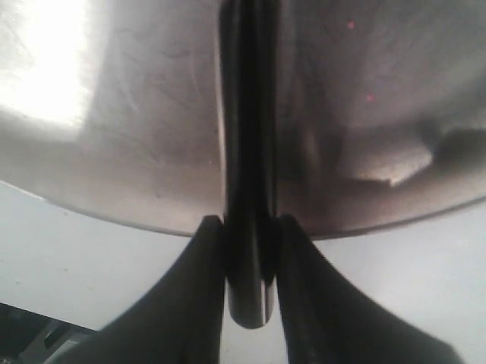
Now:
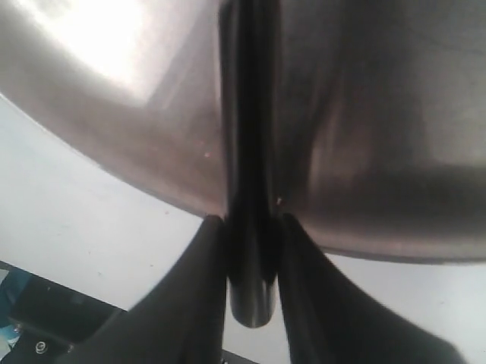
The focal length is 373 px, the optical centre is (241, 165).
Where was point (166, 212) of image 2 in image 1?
[66, 212]
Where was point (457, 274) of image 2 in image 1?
[335, 249]
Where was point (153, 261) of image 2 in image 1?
[66, 262]
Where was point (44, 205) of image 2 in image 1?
out of view
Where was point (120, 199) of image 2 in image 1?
[18, 202]
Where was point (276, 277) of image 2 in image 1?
on the gripper
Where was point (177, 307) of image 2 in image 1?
on the gripper
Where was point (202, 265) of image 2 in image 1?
on the gripper
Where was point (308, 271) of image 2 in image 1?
on the gripper
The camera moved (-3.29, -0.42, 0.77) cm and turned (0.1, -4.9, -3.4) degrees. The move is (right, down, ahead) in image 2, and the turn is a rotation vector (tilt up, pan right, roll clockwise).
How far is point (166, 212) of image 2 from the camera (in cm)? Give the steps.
Same point in image 1: (66, 212)
Lens distortion: small
Corrected for the turn = (66, 212) rotated by (-0.1, 4.9, 3.4) degrees = (101, 202)
Disparity in x = 101 - 166 = -65 px
Pixels from centre = 101 - 241 = -140 px
Depth = (focal length × move right - pixels from centre × move ahead) / disparity = (373 × (-3.29) - (-140) × 0.77) / (-65) = (-1227.17 - (-107.8)) / (-65) = -1119.37 / (-65) = 17.2 cm
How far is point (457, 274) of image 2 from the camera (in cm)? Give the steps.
Same point in image 1: (335, 249)
Lens distortion: small
Corrected for the turn = (335, 249) rotated by (-0.1, 4.9, 3.4) degrees = (364, 258)
Disparity in x = 364 - 457 = -93 px
Pixels from centre = 364 - 241 = 123 px
Depth = (focal length × move right - pixels from centre × move ahead) / disparity = (373 × (-3.29) - 123 × 0.77) / (-93) = (-1227.17 - 94.71) / (-93) = -1321.88 / (-93) = 14.2 cm
